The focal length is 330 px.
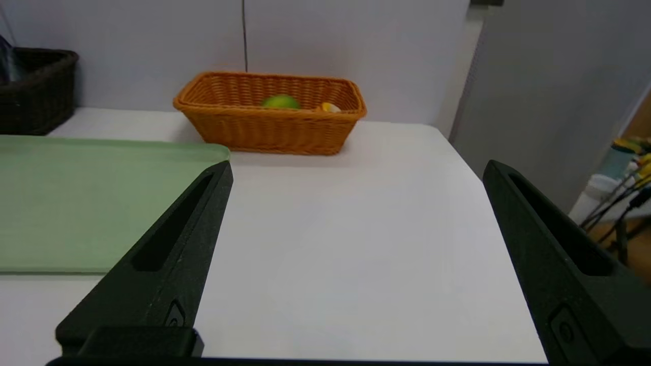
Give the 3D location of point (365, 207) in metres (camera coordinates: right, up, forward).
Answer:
(0.050, -0.029, 0.438)

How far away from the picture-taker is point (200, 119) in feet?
1.600

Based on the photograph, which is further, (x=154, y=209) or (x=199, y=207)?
(x=154, y=209)

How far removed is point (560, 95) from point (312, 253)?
814mm

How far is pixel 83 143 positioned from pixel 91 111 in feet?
0.519

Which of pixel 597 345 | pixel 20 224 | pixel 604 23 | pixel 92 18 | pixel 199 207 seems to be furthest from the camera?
pixel 604 23

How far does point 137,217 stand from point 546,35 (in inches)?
34.66

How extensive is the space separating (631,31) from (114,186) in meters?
1.083

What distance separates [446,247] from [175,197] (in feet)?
1.110

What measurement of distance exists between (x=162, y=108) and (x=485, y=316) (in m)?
0.648

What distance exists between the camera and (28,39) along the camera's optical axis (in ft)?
1.892

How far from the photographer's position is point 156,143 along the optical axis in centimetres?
51.4

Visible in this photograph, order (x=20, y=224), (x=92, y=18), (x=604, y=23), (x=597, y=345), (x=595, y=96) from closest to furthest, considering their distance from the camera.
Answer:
(x=597, y=345)
(x=20, y=224)
(x=92, y=18)
(x=604, y=23)
(x=595, y=96)

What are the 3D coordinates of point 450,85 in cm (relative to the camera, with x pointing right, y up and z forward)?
(25.3, 20.5, 67.8)

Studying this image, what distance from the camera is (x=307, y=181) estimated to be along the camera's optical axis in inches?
18.74

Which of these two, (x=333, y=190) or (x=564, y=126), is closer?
(x=333, y=190)

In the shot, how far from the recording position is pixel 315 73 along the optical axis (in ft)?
2.101

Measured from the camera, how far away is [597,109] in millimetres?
847

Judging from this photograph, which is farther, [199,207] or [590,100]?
[590,100]

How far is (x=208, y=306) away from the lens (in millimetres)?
295

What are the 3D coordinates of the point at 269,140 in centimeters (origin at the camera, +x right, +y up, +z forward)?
(-9.2, 7.1, 51.9)

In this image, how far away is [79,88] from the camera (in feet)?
2.065

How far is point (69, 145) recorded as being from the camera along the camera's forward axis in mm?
500
